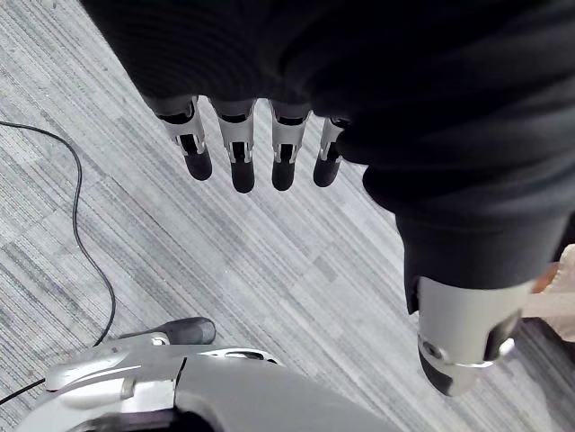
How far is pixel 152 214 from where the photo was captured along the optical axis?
55.8 cm

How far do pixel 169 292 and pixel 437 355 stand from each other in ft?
1.817

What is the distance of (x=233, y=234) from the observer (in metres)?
0.599

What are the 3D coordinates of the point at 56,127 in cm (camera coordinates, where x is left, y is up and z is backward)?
(47.4, 19.1, -53.7)

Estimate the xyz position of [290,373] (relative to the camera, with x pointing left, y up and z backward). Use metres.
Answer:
(0.002, -0.071, -0.130)

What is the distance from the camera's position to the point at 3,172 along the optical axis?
497 millimetres

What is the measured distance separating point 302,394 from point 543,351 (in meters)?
1.089

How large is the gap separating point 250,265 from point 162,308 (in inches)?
7.42

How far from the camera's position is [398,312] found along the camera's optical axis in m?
0.687

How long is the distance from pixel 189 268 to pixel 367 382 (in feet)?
1.551

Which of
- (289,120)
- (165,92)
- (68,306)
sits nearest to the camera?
(165,92)

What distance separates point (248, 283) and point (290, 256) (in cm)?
11.2

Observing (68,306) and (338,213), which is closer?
(68,306)

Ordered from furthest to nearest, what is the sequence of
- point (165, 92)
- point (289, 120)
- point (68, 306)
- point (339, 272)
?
point (339, 272)
point (68, 306)
point (289, 120)
point (165, 92)

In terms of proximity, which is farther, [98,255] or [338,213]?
[338,213]

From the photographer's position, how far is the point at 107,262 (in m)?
0.521

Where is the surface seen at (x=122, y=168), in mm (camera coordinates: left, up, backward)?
(354, 114, -558)

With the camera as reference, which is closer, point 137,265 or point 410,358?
point 137,265

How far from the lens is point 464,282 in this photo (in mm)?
61

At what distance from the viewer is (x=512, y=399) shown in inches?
29.55

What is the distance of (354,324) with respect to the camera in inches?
25.30

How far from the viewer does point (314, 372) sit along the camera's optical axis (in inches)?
23.26

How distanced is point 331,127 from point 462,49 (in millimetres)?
97
